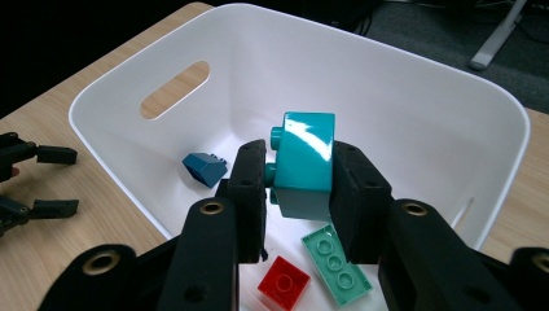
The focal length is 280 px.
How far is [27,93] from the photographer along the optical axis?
0.63 m

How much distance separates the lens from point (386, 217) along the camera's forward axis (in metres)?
0.07

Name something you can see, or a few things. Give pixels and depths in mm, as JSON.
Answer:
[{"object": "red brick", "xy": [282, 284], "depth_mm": 223}, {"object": "dark blue brick", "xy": [206, 167], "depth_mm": 293}, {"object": "mint green flat brick", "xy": [336, 266], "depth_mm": 237}]

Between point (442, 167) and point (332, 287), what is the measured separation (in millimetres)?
128

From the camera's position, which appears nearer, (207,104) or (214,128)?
(207,104)

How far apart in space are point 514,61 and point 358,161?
63.84 inches

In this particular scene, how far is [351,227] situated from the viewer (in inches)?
3.09

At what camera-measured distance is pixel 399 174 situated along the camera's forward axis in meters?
0.26

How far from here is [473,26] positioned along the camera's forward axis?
142.7 cm

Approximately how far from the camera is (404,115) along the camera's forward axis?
8.56 inches

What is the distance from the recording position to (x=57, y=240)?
1.008 feet

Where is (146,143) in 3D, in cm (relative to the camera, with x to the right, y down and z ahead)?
(-12.2, -1.2, 27.1)

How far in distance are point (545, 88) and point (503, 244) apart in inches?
51.98

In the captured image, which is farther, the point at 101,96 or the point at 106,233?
the point at 106,233

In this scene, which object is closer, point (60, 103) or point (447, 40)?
point (60, 103)

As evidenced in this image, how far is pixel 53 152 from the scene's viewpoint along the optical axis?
1.133ft

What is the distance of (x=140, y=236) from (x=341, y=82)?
255 millimetres

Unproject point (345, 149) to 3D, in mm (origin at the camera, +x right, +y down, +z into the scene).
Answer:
(25, -2, 97)
